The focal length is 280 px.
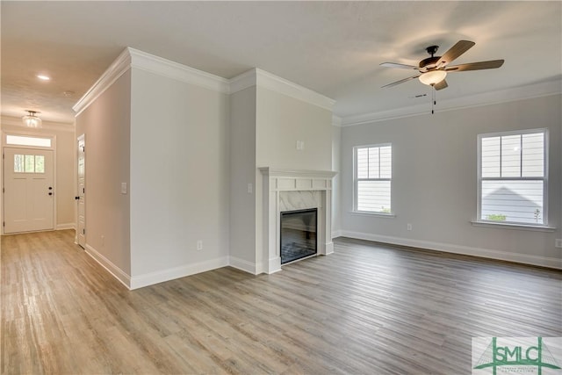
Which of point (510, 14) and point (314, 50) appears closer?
point (510, 14)

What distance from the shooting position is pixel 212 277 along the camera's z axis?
3.74 meters

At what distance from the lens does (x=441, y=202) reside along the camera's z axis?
527 cm

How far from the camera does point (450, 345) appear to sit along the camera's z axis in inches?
85.5

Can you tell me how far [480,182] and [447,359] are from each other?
3.88 metres

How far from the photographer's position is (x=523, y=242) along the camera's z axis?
177 inches

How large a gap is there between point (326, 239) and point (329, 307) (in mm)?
2179

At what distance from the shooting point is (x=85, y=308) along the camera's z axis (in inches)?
110

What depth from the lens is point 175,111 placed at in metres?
3.67

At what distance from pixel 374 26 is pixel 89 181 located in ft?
15.7

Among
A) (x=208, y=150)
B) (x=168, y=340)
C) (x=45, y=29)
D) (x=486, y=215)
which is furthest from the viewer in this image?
(x=486, y=215)

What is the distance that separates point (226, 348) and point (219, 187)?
7.89 ft

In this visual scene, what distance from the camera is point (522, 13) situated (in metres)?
2.50

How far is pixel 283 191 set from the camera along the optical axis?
432 cm

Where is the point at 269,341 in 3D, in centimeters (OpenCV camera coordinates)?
(-9, 122, 225)

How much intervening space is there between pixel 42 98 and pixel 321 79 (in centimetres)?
492

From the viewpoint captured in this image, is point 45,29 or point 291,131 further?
point 291,131

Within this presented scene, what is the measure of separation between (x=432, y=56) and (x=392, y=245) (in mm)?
3658

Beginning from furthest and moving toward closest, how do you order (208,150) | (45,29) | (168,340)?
(208,150) > (45,29) > (168,340)

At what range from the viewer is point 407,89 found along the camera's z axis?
15.0 ft

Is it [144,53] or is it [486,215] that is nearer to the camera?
[144,53]

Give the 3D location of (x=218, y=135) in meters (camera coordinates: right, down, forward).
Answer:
(-0.92, -0.76, 4.14)

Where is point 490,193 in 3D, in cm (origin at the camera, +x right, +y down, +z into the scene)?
(355, 10, 480)
